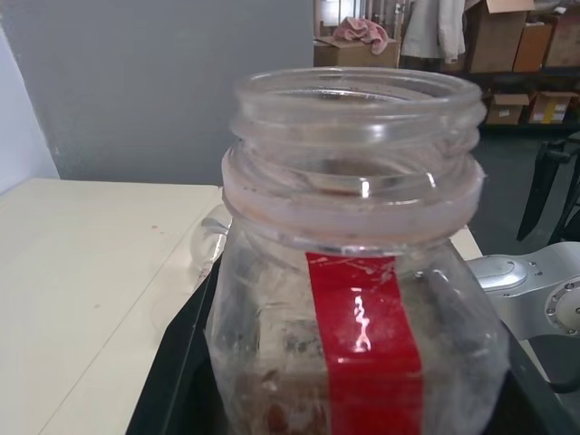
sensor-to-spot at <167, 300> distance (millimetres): 378
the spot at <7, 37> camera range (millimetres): 647
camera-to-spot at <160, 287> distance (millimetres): 396
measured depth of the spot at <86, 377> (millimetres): 297
